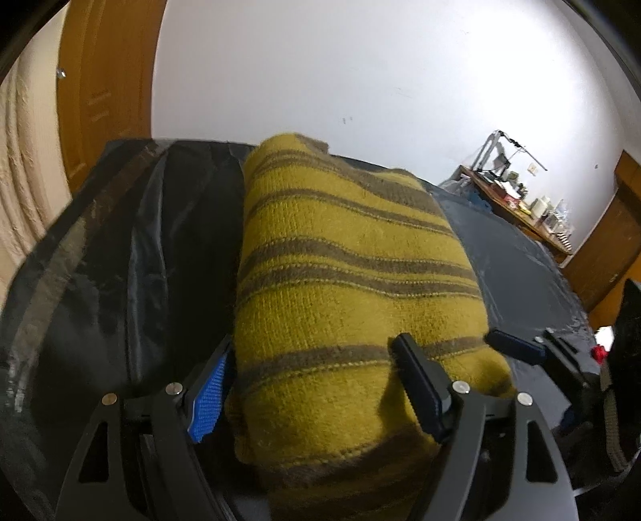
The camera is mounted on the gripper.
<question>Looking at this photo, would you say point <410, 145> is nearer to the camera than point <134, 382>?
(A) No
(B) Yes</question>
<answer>A</answer>
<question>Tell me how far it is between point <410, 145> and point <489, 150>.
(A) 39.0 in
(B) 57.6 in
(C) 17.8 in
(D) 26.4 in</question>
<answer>D</answer>
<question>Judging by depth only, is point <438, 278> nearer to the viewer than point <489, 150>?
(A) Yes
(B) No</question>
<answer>A</answer>
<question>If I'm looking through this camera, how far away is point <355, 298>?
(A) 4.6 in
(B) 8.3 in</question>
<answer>A</answer>
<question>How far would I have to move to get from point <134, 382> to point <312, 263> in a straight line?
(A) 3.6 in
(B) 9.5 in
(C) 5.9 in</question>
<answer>C</answer>
